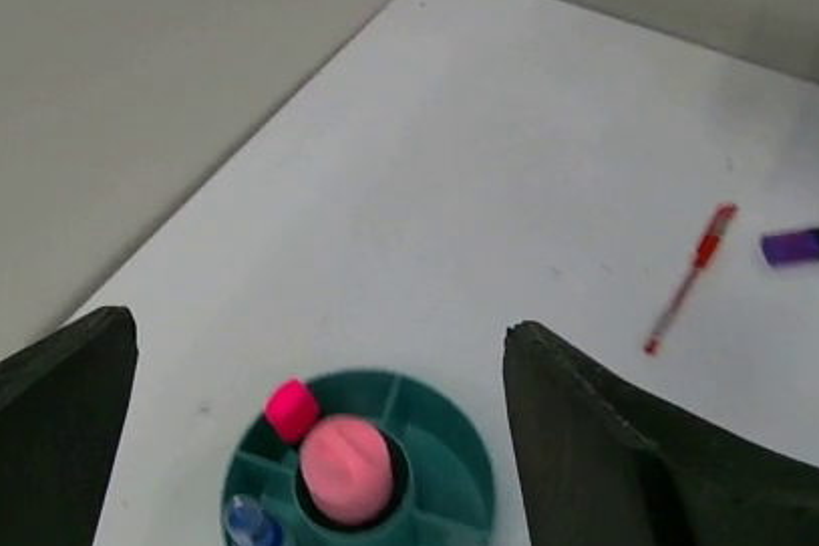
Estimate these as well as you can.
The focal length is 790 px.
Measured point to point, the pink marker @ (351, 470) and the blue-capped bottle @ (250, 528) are 5.4 cm apart.
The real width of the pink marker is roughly 4.5 cm.
